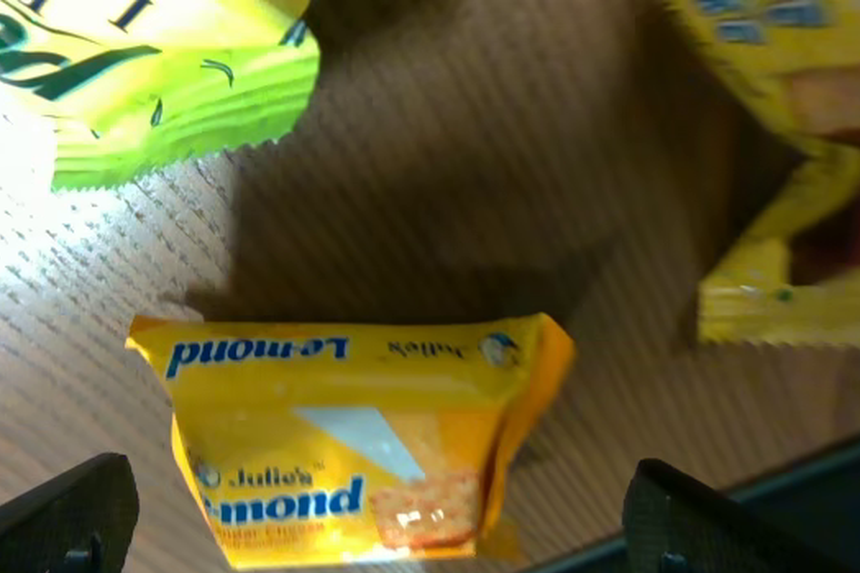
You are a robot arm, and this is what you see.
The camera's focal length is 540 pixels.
Query: The green packet at (166, 81) is the target. Which way does the yellow packet at (352, 426) have to move in the image to reach it, right or left?
Result: Left.
Query: If someone dragged the green packet at (166, 81) to the yellow packet at (352, 426), would that drag bring the object closer to the camera or farther from it?
Result: Farther.
Query: with the green packet at (166, 81) as reference, is the yellow packet at (352, 426) up or down in the image
Result: Down.
